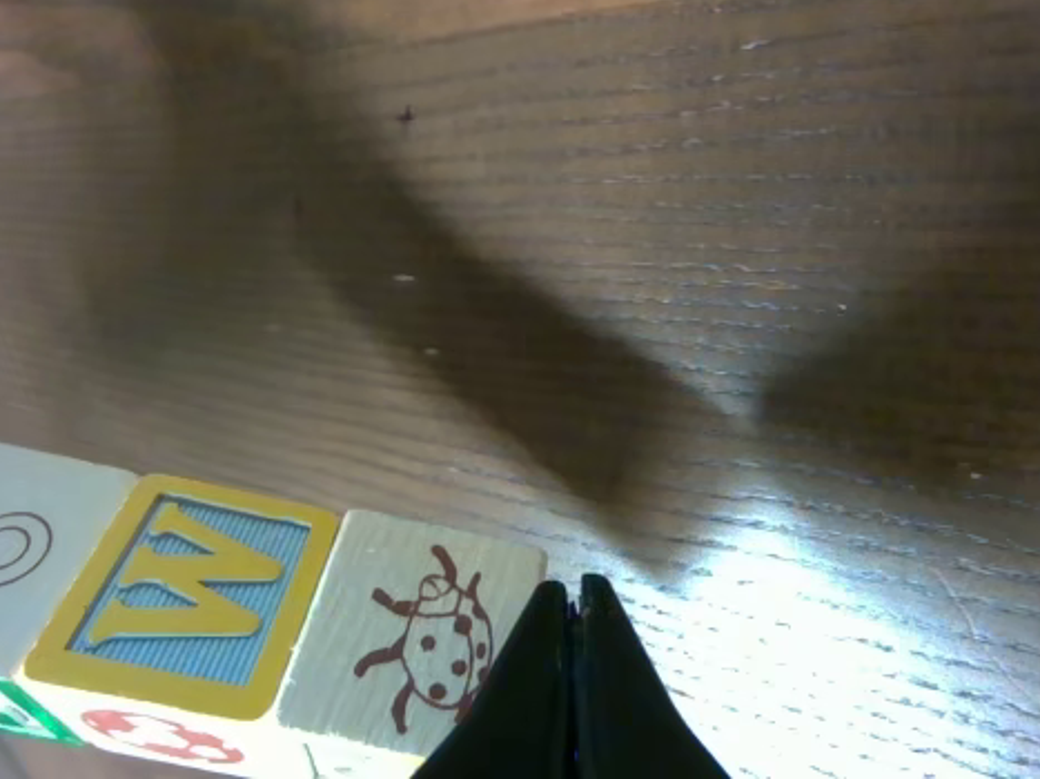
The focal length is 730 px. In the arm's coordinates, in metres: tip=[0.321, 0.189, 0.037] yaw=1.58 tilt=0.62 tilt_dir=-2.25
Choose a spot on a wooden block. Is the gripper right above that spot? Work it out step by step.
Wooden block: at (430, 586)
Where the gripper would land: (673, 552)
Gap right in the picture ≈ -0.019 m
Gap up in the picture ≈ 0.004 m
Picture right, in the arm's axes = (cos(yaw), sin(yaw)) = (cos(1.58), sin(1.58)) = (-0.009, 1.000)
Picture up, in the arm's axes = (-sin(yaw), cos(yaw)) = (-1.000, -0.009)
Move = gap right × picture right + gap up × picture up = -0.019 × (-0.009, 1.000) + 0.004 × (-1.000, -0.009) = (-0.004, -0.019) m
Target = tip + move = (0.321, 0.189) + (-0.004, -0.019) = (0.317, 0.170) m
Length of the move = √((-0.004)² + (-0.019)²) = 0.019 m
Lined up (within 0.02 m)? 0.019 < 0.02, so yes
